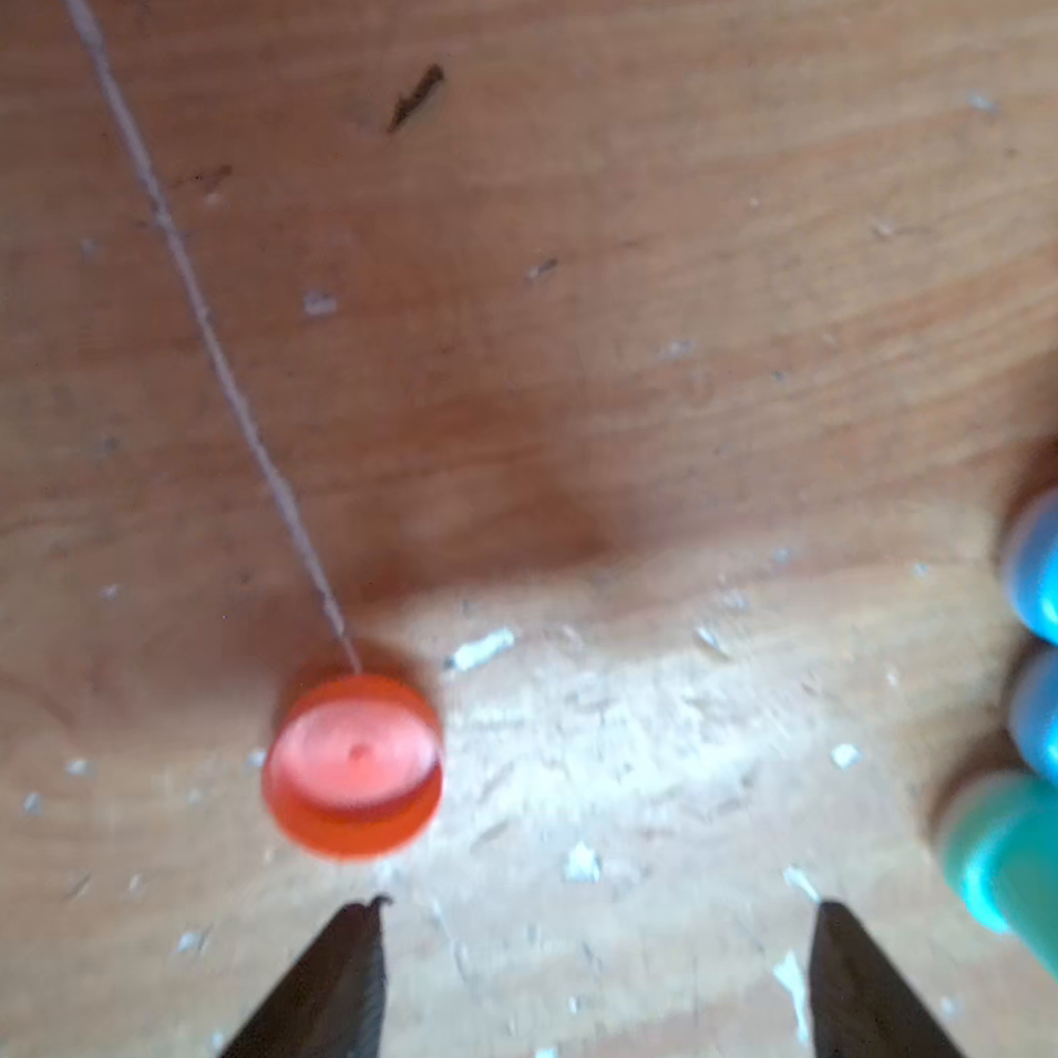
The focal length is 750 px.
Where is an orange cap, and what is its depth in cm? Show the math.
Position in the image: (358, 745)
Edge pixels: (352, 675), (352, 859)
Span in the image = 859 - 675 = 184 px
Real span ≈ 2.8 cm
Depth = focal length · real span / span in the image = 750 · 2.8 / 184 = 11.4 cm
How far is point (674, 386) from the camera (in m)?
0.11
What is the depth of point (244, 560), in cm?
10.7
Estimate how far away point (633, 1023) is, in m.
0.14
